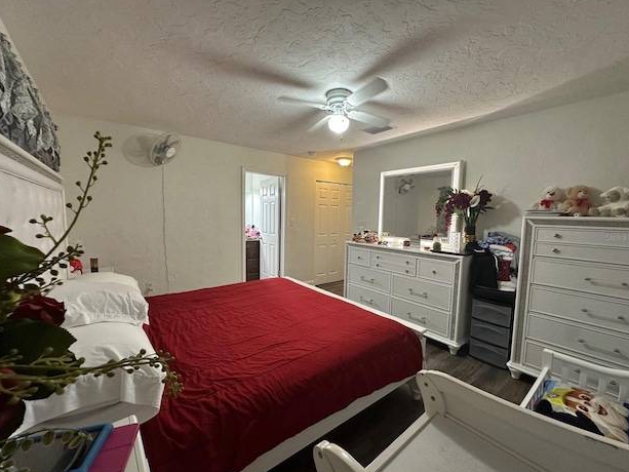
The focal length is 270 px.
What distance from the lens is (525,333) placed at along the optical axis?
7.18 feet

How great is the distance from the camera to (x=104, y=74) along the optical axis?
190cm

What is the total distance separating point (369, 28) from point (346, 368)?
1801 mm

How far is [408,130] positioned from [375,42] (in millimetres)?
1725

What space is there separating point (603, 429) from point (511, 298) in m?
1.36

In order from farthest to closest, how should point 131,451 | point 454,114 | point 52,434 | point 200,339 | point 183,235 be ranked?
point 183,235
point 454,114
point 200,339
point 131,451
point 52,434

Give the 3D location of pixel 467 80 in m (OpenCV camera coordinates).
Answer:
(1.08, -1.09, 1.90)

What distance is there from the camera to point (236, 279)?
159 inches

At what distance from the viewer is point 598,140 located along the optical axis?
216 cm

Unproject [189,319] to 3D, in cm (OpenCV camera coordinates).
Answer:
(-88, 59, 190)

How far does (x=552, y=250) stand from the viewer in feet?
6.74

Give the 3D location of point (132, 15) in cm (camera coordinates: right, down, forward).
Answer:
(-90, -109, 135)

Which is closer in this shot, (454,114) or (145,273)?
(454,114)

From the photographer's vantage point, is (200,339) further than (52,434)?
Yes

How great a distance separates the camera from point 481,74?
71.2 inches

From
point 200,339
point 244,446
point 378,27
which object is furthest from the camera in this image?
point 200,339

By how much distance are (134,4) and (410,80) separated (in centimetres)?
165

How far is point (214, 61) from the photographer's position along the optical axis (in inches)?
67.2

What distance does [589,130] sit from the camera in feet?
7.20

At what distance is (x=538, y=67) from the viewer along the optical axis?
5.58 feet

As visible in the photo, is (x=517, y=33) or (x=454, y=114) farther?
(x=454, y=114)

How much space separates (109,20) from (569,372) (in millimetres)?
3575

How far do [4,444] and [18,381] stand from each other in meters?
0.16
